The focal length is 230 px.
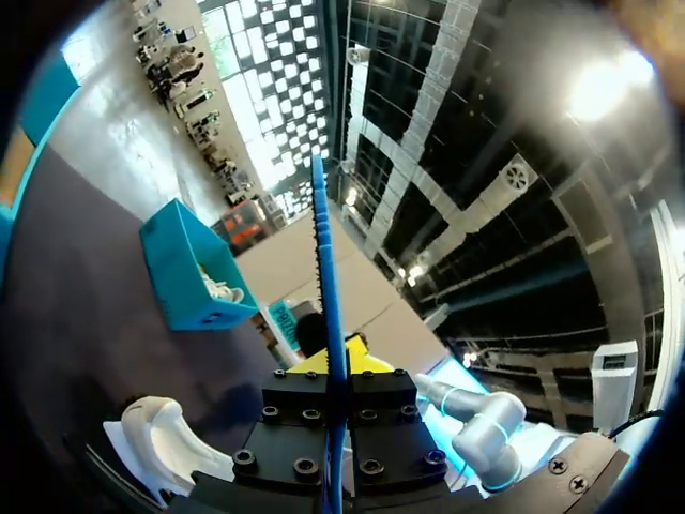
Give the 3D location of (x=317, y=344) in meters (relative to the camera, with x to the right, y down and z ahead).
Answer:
(-0.037, 0.132, 0.348)

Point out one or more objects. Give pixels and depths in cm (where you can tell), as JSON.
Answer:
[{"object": "shoe", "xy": [161, 441]}, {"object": "insole", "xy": [325, 289], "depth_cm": 9.4}]

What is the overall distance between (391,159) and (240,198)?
5.208 m

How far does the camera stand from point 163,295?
0.389 metres

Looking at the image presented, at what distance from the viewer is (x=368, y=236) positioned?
29.661 feet

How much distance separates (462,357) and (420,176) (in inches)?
276.64

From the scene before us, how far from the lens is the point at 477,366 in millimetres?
7112

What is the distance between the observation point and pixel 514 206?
13.566 ft

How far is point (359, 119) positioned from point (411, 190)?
2973 mm

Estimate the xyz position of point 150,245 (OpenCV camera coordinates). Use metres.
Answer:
(-0.470, -0.042, 0.412)

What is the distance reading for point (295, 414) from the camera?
71mm

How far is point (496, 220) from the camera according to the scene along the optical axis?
4736mm

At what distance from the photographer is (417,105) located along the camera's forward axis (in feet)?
15.388

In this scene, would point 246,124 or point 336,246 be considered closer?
point 336,246

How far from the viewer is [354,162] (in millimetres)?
8079

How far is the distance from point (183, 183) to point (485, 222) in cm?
701.1

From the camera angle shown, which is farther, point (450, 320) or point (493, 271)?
point (450, 320)

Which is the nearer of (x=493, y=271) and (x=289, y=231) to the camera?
(x=289, y=231)
